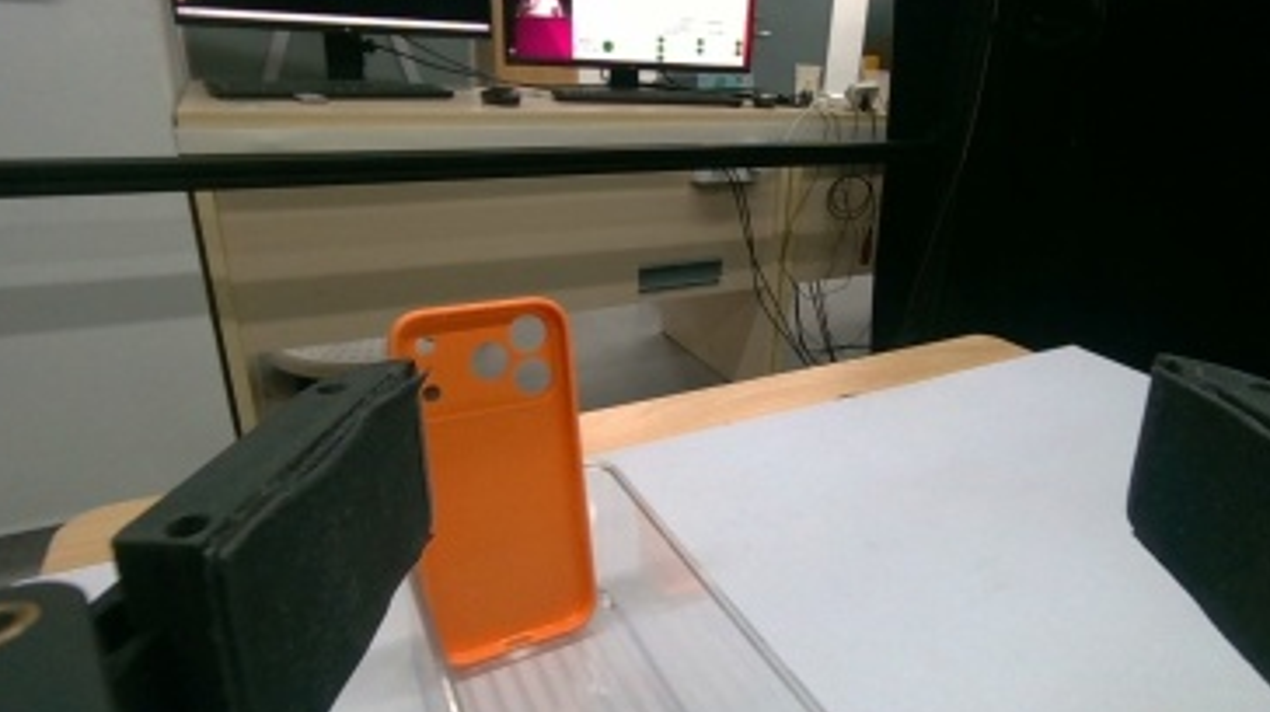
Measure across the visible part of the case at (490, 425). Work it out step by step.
Physical size ≈ 15.4 cm
Opposite edges: (476, 305), (516, 648)
Apparent size = √((516 − 476)² + (648 − 305)²) = 345 px
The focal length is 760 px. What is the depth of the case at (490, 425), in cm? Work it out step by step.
Distance from the camera = focal length × physical size / apparent size = 760 × 15.4 / 345 = 33.9 cm
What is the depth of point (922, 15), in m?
1.485
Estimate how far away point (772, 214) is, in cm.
183.2
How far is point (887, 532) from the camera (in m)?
0.441
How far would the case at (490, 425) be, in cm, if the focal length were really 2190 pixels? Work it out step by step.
Distance from the camera = focal length × physical size / apparent size = 2190 × 15.4 / 345 = 97.8 cm
